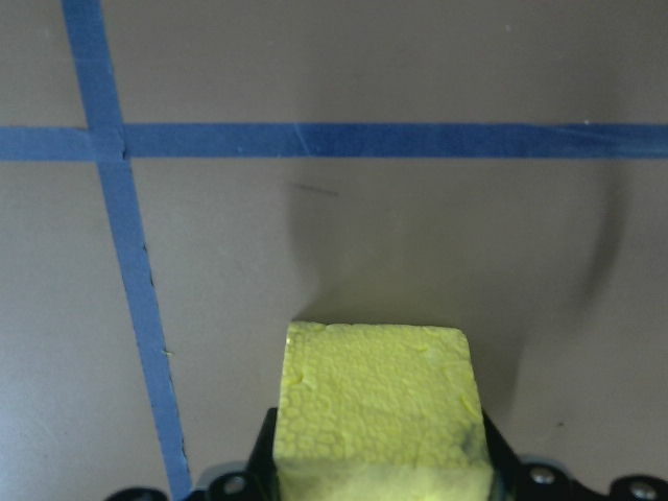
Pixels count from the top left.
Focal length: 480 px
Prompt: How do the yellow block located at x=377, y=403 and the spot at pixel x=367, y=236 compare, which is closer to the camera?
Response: Should be the yellow block located at x=377, y=403.

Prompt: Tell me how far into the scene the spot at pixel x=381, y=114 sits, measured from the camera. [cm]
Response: About 13.4 centimetres.

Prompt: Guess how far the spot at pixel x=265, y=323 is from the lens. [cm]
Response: 16.7 centimetres, roughly.

